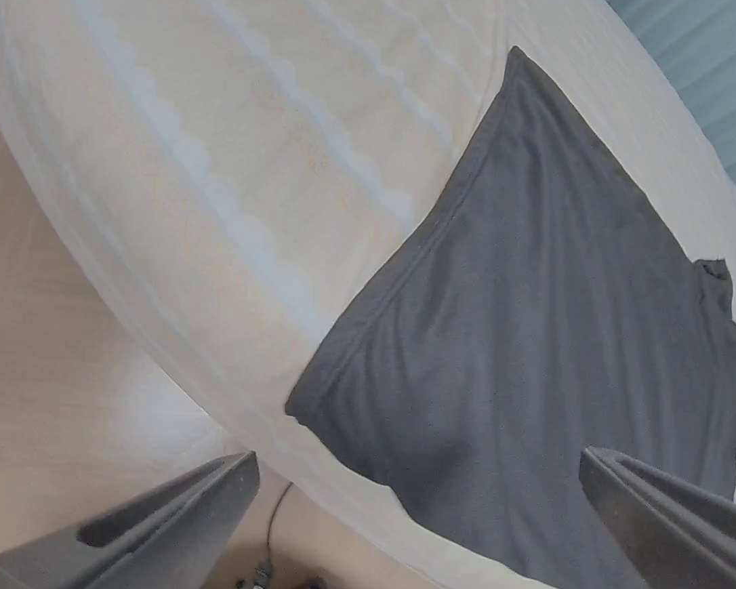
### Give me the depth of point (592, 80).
0.413 metres

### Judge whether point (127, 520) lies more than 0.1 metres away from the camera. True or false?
False

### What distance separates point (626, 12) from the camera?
0.926 metres

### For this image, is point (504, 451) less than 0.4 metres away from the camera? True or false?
True

